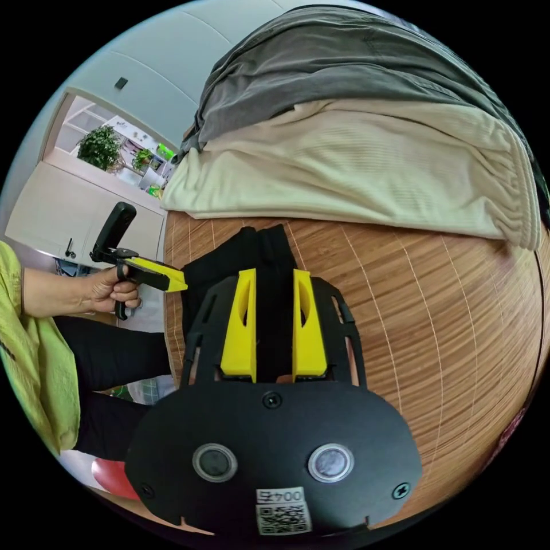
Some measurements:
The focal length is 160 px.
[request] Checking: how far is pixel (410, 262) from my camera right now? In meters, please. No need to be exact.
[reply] 0.13 meters
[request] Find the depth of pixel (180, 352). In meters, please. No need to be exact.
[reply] 0.23 meters
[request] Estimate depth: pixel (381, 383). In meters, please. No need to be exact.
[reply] 0.12 meters
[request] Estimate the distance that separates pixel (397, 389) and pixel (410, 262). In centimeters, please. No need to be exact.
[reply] 13 centimeters
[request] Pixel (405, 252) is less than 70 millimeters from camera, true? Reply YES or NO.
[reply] NO
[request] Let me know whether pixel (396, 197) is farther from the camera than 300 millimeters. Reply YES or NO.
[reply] NO
